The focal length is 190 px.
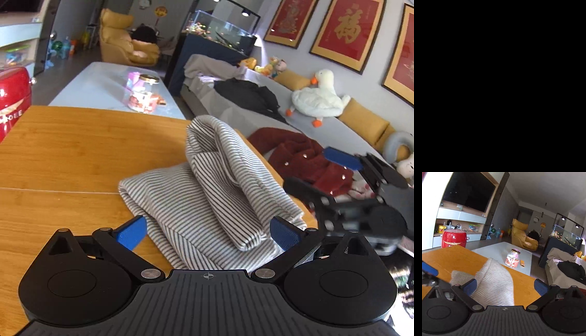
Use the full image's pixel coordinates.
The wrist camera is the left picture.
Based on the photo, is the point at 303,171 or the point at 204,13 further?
the point at 204,13

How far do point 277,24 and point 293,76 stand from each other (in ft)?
3.393

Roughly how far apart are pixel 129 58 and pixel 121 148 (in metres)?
2.005

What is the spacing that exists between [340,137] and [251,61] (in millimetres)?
1667

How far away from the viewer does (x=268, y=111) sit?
1394 mm

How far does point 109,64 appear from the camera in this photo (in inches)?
48.66

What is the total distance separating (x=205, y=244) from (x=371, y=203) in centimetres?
16.0

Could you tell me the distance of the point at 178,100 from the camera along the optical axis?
7.378ft

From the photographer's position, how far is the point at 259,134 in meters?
1.008

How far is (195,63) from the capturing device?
1984mm

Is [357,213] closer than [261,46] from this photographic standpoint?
Yes

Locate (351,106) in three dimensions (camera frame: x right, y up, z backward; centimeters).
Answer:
(116.1, 52.9, -118.9)

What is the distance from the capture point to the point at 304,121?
141.5cm

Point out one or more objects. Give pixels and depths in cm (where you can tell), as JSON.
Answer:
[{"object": "wooden table", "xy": [77, 155], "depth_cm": 24.7}, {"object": "grey-and-white striped garment", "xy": [207, 191]}, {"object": "sofa", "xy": [324, 126], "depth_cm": 128.3}, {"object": "red coat", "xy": [303, 158], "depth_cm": 77.3}]

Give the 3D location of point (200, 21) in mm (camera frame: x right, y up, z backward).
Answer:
(-83, 1875, -1896)

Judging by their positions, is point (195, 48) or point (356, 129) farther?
point (195, 48)

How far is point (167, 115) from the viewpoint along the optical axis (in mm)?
780

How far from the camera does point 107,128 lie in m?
0.333
